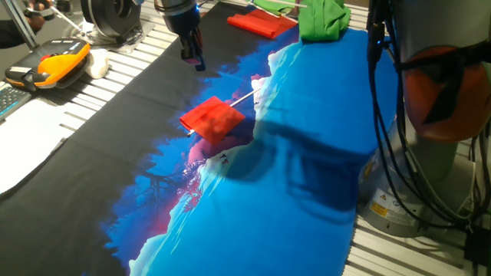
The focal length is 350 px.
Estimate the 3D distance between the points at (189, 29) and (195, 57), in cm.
6.2
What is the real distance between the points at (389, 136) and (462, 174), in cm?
14.4
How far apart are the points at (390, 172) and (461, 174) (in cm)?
12.2
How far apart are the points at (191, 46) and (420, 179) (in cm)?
52.3
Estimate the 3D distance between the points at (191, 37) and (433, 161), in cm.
53.1
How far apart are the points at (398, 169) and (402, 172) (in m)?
0.009
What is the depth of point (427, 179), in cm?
64.3
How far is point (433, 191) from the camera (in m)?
0.652
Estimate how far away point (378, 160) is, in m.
0.711
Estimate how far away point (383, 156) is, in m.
0.695
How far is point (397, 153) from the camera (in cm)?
67.1
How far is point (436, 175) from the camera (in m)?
0.640
